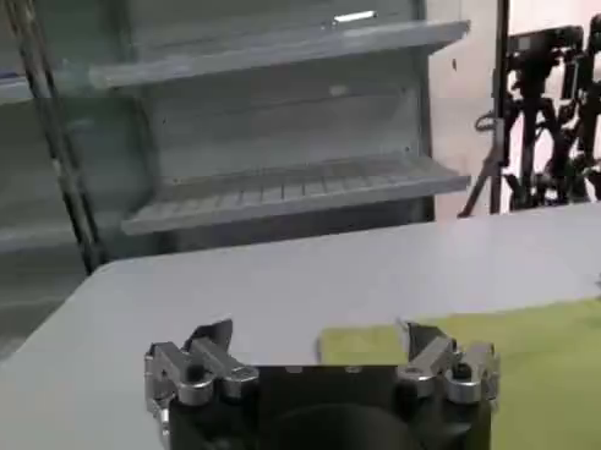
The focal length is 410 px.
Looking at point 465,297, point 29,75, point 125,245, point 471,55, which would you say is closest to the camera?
point 465,297

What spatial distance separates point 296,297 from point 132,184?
0.894 meters

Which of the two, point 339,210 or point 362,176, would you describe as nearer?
point 362,176

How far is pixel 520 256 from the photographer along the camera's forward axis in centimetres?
46.7

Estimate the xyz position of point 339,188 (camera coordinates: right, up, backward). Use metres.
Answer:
(0.103, 0.096, -1.081)

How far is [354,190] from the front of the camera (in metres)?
1.050

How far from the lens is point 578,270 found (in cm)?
42.1

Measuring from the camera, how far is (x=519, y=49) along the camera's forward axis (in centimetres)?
111.2

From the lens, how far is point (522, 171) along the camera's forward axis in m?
1.137

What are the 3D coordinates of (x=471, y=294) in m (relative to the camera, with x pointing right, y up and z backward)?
(0.170, -0.069, -0.404)

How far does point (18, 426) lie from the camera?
0.300 m

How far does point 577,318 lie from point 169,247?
47.84 inches

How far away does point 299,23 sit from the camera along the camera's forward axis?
1263mm

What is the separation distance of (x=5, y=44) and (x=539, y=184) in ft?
5.415

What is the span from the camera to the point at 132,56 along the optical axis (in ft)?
4.083

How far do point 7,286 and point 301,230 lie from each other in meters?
1.095

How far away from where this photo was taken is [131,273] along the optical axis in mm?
552

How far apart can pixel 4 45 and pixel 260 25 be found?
2.658ft

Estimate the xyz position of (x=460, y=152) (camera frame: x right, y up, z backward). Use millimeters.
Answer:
(542, 246, -1380)

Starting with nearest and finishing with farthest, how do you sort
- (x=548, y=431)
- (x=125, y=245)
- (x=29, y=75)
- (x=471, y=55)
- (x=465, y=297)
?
(x=548, y=431), (x=465, y=297), (x=29, y=75), (x=125, y=245), (x=471, y=55)

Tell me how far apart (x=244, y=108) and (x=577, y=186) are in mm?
1030

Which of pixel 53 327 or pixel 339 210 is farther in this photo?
pixel 339 210

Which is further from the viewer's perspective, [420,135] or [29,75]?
[420,135]
